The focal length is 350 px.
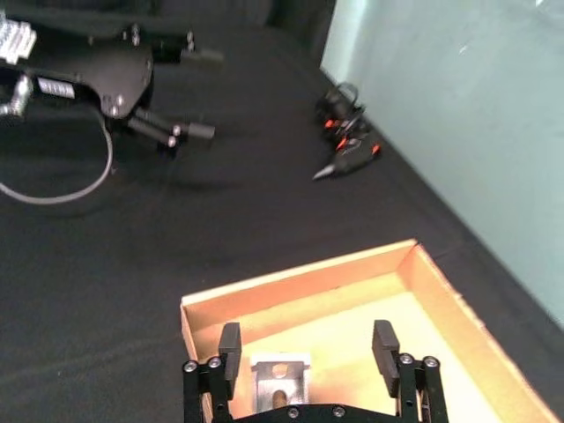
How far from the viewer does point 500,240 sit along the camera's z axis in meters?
0.65

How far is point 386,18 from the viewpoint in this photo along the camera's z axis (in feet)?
2.74

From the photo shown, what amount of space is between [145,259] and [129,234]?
2.9cm

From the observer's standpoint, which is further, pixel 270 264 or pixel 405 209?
pixel 405 209

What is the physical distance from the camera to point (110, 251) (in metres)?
0.28

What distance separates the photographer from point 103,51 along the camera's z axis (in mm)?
248

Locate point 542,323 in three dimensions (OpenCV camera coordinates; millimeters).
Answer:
(245, 105, 323)

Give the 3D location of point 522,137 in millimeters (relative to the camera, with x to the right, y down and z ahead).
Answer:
(413, -128, 590)

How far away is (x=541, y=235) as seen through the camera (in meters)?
0.58

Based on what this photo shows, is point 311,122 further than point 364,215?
Yes

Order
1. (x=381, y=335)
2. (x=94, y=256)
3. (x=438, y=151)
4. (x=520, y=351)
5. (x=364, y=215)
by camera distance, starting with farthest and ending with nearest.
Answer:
(x=438, y=151) → (x=364, y=215) → (x=520, y=351) → (x=94, y=256) → (x=381, y=335)

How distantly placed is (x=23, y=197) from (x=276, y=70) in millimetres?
426

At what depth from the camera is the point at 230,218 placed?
0.33 meters

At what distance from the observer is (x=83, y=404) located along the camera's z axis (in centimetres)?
20.5

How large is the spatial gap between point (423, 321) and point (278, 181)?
19.8 centimetres

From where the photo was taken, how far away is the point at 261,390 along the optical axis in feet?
0.73

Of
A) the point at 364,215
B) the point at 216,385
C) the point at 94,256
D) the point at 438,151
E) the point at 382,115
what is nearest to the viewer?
the point at 216,385

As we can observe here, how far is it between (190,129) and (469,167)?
62.4 centimetres

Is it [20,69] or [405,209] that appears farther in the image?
[405,209]

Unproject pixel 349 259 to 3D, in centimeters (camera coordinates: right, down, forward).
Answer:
(5.4, 3.8, 27.6)

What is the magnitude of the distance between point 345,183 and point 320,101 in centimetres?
12.3

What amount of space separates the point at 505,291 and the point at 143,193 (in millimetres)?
365

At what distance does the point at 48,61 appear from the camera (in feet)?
0.76
